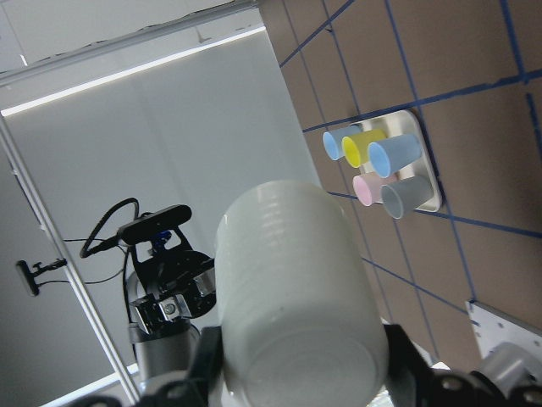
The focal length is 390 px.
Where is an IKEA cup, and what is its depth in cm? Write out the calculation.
Pixel: (390, 154)
Edges: (372, 163), (418, 140)
Size in pixels = sqrt((418 - 372)^2 + (163 - 140)^2) = 51 px
True size ≈ 10.1 cm
Distance from the camera = focal length * true size / size in pixels = 390 * 10.1 / 51 = 77.2 cm
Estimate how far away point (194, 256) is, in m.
0.44
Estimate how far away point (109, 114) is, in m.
2.22
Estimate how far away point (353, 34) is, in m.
0.86
